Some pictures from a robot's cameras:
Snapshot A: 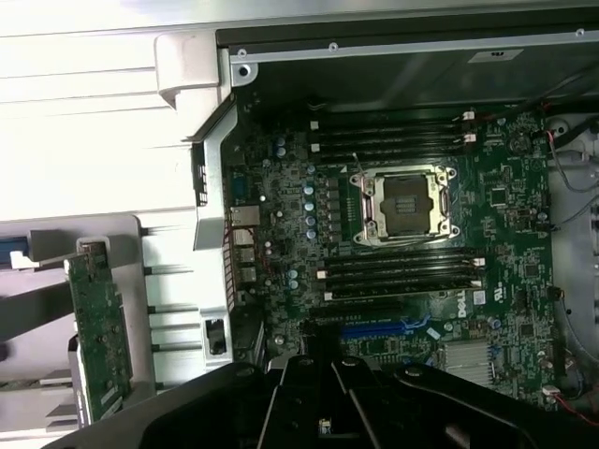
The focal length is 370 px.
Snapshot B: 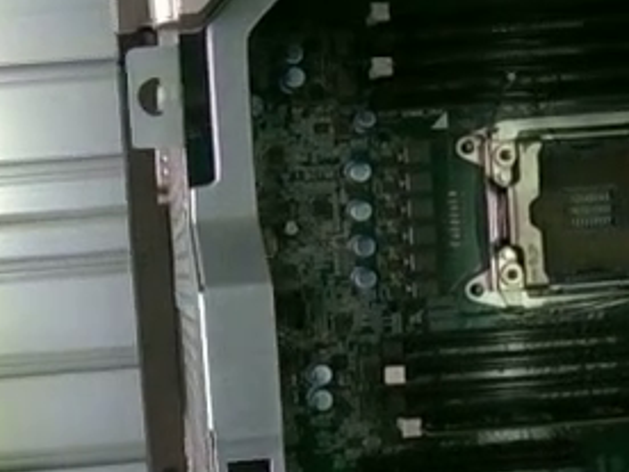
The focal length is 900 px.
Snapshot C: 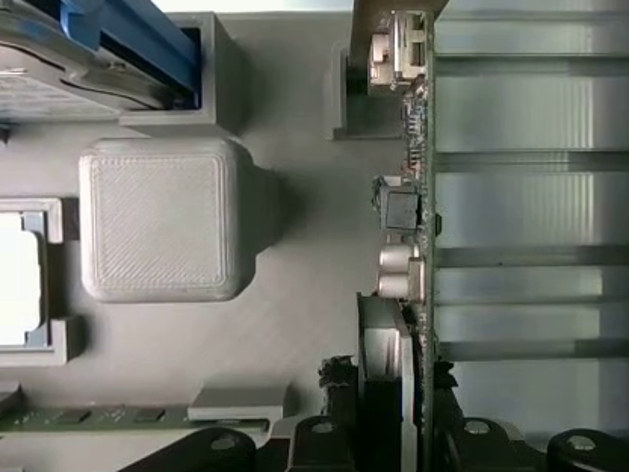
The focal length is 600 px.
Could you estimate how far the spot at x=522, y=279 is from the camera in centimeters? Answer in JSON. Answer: {"answer_cm": 24.4}
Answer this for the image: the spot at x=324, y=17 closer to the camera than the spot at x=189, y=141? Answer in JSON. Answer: {"answer": false}
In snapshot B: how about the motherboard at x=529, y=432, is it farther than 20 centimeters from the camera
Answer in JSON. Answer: {"answer": true}
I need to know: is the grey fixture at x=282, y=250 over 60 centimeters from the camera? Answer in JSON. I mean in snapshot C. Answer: {"answer": false}
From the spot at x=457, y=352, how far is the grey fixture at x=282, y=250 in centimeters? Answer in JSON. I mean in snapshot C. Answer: {"answer_cm": 8.5}
